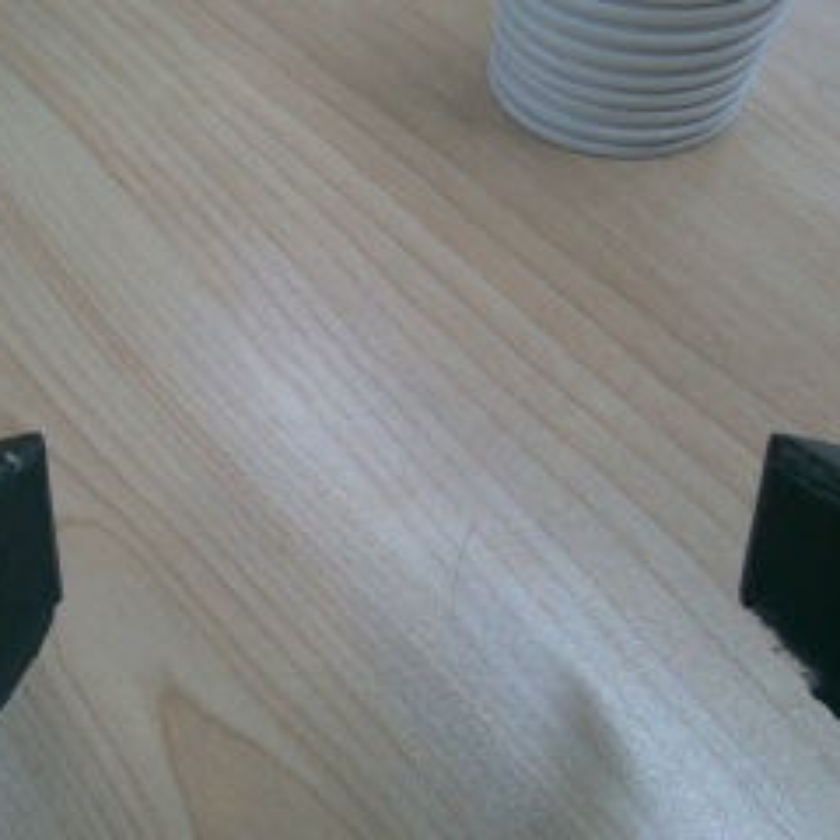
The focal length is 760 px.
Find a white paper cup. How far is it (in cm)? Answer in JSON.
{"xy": [617, 75], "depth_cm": 18.3}
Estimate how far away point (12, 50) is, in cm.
24.6
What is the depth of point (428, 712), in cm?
13.2
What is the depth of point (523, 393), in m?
0.165
